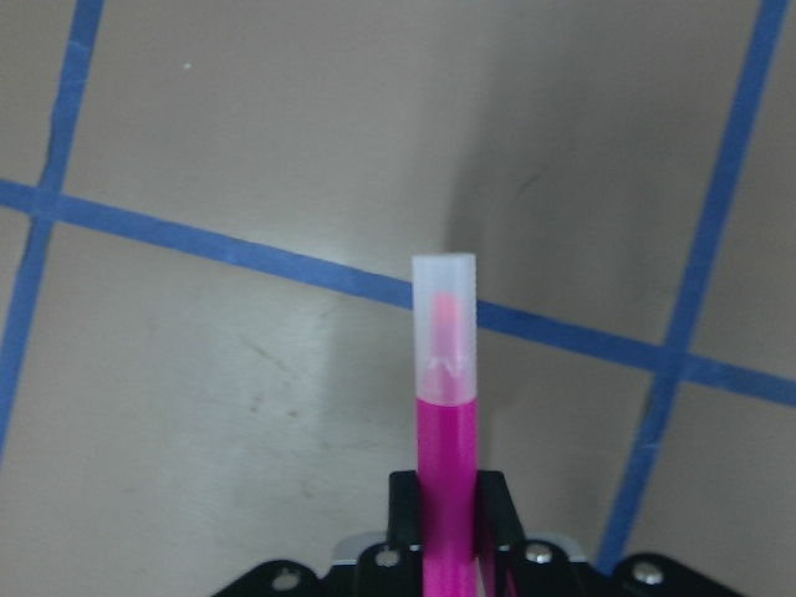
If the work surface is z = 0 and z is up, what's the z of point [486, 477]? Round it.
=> 8 centimeters
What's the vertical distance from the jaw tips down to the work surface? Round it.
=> 7 centimeters
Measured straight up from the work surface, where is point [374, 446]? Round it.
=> 0 centimeters
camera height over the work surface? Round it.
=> 22 centimeters
